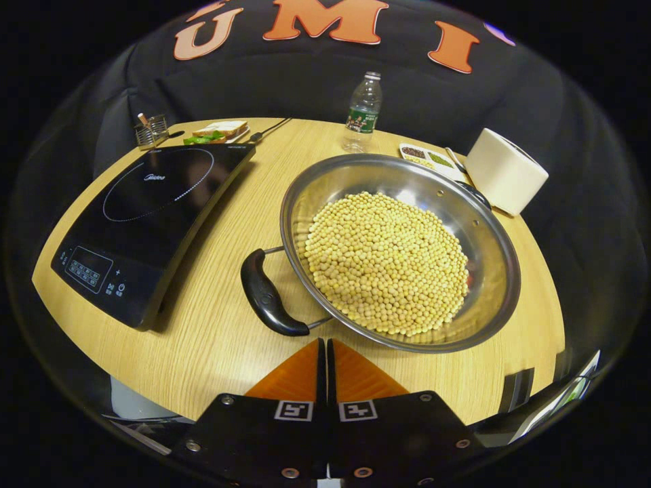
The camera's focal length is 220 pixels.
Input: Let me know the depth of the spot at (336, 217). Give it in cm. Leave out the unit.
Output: 26.8
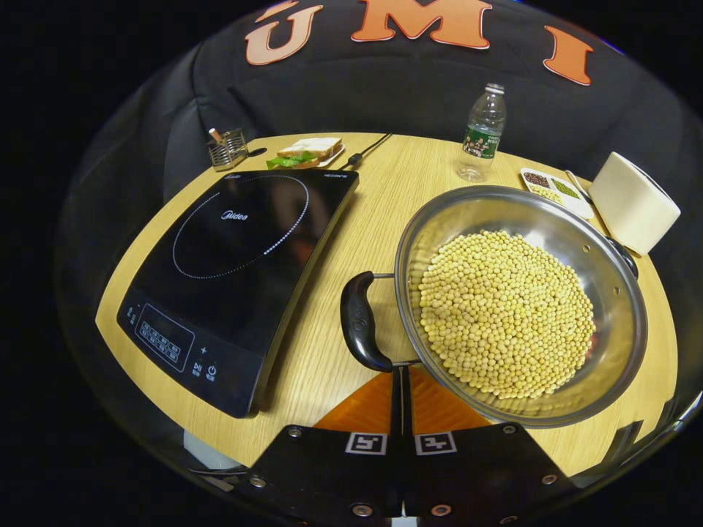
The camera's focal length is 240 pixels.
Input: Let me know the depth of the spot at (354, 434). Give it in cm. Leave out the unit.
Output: 6.5
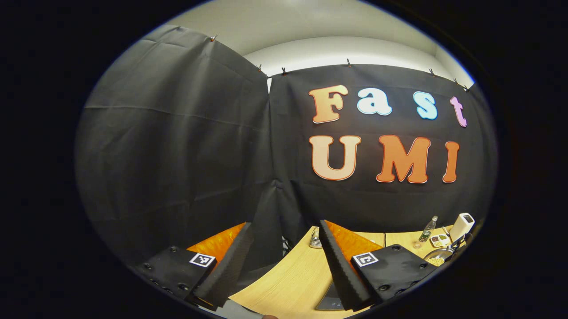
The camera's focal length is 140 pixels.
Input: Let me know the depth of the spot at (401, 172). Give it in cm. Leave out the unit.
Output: 60.9
